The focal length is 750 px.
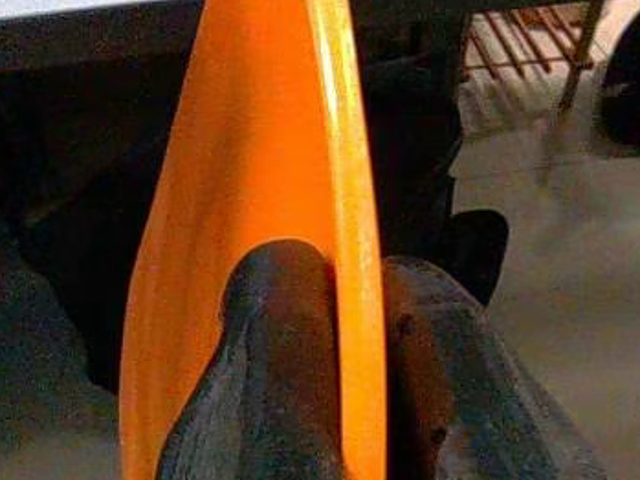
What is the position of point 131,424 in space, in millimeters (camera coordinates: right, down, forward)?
(-60, 59, 234)

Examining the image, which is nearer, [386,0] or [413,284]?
[413,284]

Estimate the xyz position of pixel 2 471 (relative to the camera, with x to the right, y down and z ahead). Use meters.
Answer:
(-0.371, 0.271, 0.847)

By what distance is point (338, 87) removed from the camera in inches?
3.13

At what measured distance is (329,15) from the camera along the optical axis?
0.272 feet

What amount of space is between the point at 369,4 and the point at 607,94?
1.062m

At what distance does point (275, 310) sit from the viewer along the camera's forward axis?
0.075m

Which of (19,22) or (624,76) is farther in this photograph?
(624,76)

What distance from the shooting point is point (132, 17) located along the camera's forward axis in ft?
0.673

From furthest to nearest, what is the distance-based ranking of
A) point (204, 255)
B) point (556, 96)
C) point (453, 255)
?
point (556, 96)
point (453, 255)
point (204, 255)

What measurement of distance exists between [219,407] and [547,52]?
124.8 cm

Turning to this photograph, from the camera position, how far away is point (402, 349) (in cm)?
7.4

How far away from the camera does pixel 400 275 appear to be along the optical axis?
85 millimetres

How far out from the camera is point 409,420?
0.069m

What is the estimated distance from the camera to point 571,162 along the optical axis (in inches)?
45.38

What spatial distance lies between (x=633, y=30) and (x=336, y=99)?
3.977 feet

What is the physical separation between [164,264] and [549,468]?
0.175 metres

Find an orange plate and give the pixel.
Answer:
[248,152]
